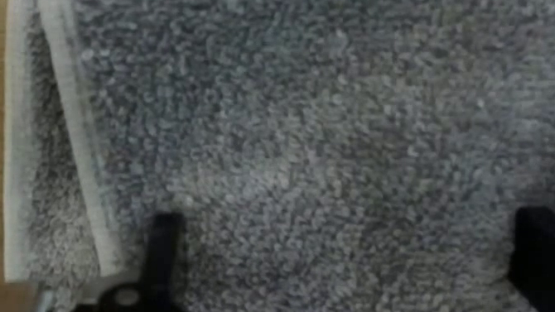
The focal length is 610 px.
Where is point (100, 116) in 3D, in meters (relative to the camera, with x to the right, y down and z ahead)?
(-0.046, -0.010, 0.155)

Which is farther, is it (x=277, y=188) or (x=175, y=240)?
(x=277, y=188)

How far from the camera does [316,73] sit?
15.8cm

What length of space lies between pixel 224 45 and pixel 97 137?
0.041 metres

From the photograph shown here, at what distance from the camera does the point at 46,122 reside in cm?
15.8

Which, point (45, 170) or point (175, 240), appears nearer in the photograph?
point (175, 240)

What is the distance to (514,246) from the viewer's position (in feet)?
0.514

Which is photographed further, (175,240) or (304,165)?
(304,165)

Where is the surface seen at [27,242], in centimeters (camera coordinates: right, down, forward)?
(-6.7, 2.3, 16.1)

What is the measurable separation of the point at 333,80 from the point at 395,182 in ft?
0.105

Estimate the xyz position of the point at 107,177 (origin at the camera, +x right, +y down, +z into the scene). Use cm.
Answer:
(-4.5, 0.6, 15.8)

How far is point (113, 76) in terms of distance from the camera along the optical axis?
15.4 cm

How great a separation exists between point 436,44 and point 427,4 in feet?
0.034

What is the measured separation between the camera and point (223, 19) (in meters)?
0.154

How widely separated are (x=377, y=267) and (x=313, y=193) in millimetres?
27

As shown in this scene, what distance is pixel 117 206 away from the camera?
159 mm

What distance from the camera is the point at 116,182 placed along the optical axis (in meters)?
0.158

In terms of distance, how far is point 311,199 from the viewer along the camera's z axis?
0.164 m

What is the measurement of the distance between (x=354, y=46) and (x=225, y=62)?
33 mm

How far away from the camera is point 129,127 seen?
157 millimetres

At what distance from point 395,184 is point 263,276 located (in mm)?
44
